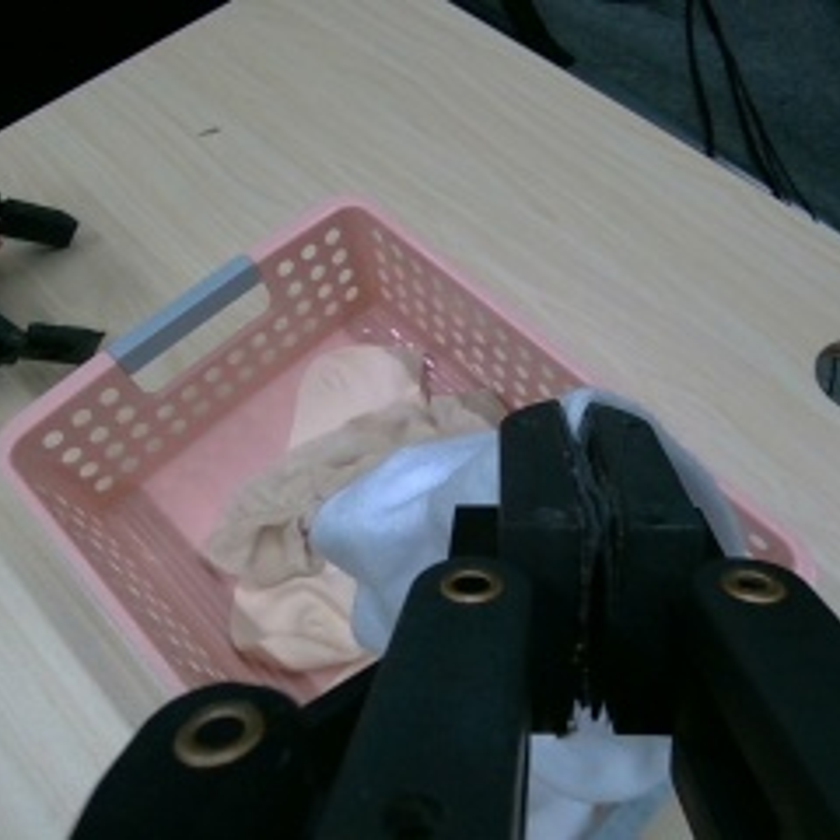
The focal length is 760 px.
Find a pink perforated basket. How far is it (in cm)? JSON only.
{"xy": [124, 453], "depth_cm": 37.9}
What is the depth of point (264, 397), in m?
0.427
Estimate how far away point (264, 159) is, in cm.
52.0
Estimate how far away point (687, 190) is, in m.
0.505
